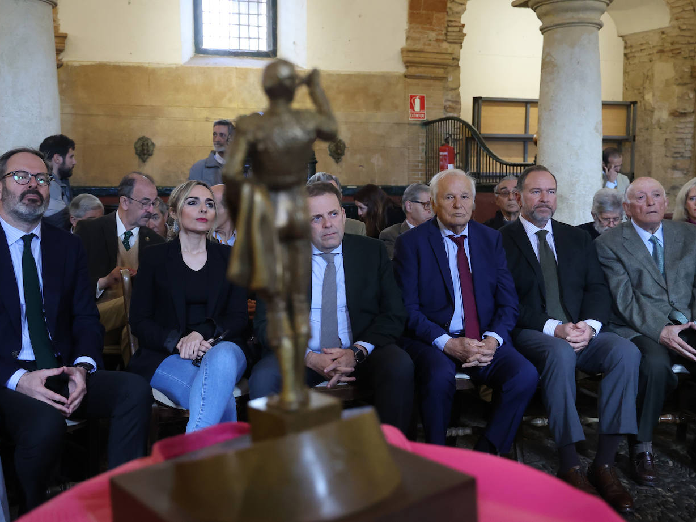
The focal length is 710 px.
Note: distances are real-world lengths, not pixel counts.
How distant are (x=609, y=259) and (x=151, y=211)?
286cm

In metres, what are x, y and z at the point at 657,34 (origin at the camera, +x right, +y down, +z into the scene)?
(6.09, -4.46, 14.12)

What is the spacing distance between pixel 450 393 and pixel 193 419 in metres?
1.21

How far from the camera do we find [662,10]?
1377cm

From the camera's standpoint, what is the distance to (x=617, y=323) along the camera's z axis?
4.02 meters

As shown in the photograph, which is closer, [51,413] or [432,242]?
[51,413]

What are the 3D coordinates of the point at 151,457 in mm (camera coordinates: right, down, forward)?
(-440, 439, 1595)

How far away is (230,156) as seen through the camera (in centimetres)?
127

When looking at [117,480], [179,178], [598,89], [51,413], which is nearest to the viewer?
[117,480]

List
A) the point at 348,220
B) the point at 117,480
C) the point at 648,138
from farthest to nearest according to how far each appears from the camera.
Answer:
the point at 648,138 > the point at 348,220 > the point at 117,480

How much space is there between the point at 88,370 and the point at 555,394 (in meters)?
2.18

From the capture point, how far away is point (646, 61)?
14482 mm

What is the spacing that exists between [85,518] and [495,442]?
2348mm

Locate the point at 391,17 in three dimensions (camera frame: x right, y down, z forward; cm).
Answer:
(72, -399, 1170)

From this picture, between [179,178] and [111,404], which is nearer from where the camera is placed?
[111,404]

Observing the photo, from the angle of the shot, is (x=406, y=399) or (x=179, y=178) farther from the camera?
(x=179, y=178)

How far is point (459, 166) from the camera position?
1169 centimetres

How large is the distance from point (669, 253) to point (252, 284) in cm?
344

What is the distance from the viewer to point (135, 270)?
4.22 meters

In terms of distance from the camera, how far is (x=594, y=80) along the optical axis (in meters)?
7.13

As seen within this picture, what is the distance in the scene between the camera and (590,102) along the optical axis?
713 cm

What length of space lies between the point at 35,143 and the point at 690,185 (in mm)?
5072

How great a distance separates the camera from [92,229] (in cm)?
434
